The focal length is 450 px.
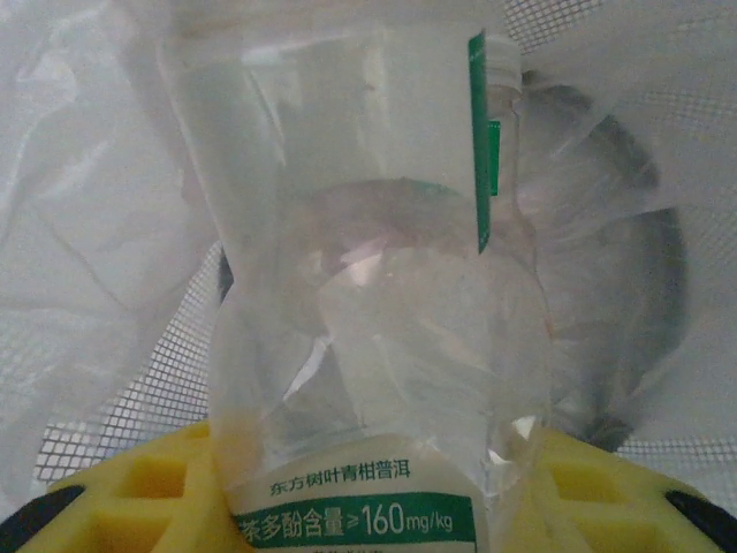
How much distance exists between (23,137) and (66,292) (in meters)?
0.09

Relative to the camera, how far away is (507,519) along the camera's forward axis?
59mm

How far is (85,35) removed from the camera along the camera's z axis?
0.24 m

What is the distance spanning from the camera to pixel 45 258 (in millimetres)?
250

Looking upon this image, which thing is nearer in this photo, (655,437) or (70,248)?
(655,437)

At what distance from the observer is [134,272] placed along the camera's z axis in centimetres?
24.7

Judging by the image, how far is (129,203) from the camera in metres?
0.24

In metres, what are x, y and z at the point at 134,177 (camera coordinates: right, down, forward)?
(-0.124, -0.053, 0.241)

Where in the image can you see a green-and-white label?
(357,521)

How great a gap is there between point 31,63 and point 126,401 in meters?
0.19

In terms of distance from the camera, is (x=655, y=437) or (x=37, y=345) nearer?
(x=655, y=437)

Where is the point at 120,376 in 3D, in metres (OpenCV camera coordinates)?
(-0.138, 0.056, 0.252)

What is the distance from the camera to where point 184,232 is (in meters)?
0.24

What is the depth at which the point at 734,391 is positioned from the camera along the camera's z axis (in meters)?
0.21

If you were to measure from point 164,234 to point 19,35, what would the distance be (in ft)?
0.43

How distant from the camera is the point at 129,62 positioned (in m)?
0.24
